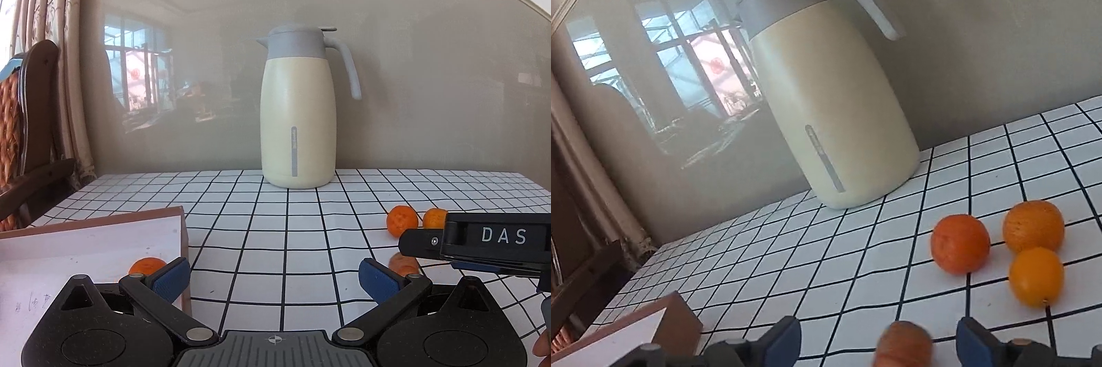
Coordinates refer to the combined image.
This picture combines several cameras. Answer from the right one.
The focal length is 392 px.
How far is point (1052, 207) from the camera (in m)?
0.218
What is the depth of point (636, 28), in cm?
49.1
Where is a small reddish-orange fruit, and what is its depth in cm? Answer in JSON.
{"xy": [904, 353], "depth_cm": 18.5}
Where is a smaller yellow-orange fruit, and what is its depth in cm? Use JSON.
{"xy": [1036, 276], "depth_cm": 18.7}
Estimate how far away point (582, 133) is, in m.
0.606
